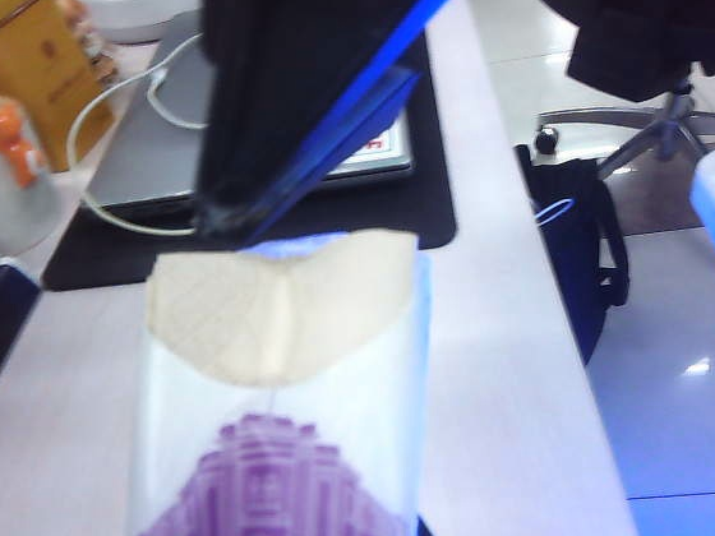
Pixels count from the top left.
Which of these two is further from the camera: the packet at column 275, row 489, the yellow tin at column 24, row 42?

the yellow tin

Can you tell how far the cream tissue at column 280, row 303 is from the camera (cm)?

10 cm

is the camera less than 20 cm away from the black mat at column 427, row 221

nope

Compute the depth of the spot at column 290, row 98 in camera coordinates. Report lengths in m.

0.11 m

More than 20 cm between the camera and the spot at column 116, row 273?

yep

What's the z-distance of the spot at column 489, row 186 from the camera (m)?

0.38 m

